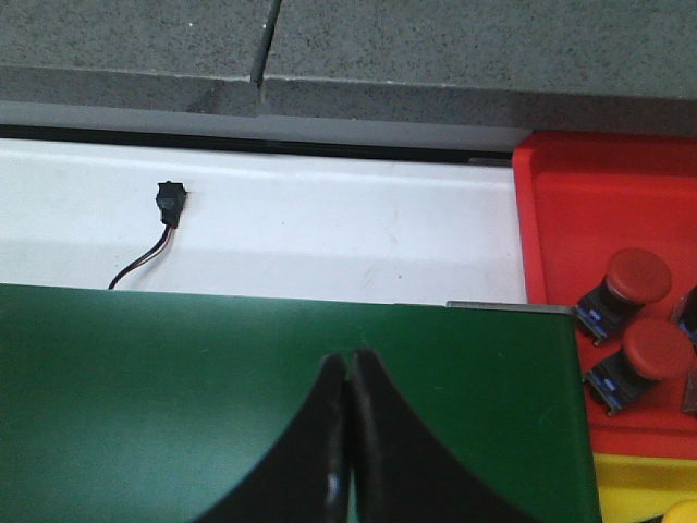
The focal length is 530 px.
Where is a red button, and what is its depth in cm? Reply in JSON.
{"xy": [659, 351], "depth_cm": 30.2}
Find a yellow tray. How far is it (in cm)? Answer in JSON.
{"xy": [637, 487], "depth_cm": 33.1}
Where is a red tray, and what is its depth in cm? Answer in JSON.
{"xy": [599, 195], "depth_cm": 45.0}
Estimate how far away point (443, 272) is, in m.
0.418
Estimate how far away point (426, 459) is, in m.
0.073
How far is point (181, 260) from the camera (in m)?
0.431
